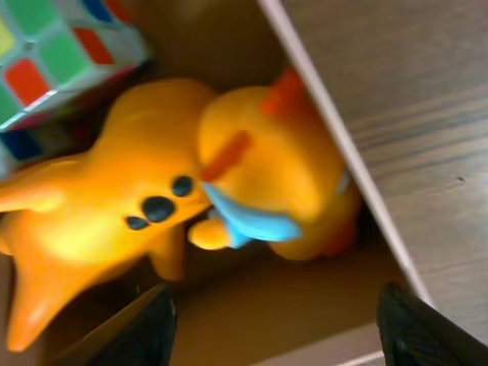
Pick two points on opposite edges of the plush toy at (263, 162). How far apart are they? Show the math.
Physical size: about 5.6 cm
Edges: (199, 156), (344, 170)
Apparent size = sqrt((344 - 199)^2 + (170 - 156)^2) = 146 px
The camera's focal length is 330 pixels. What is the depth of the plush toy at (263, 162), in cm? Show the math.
Depth = focal length * physical size / apparent size = 330 * 5.6 / 146 = 12.7 cm
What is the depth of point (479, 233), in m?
0.19
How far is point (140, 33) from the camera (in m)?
0.17
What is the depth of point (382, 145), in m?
0.18
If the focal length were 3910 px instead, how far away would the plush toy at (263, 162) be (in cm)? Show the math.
Depth = focal length * physical size / apparent size = 3910 * 5.6 / 146 = 150.0 cm
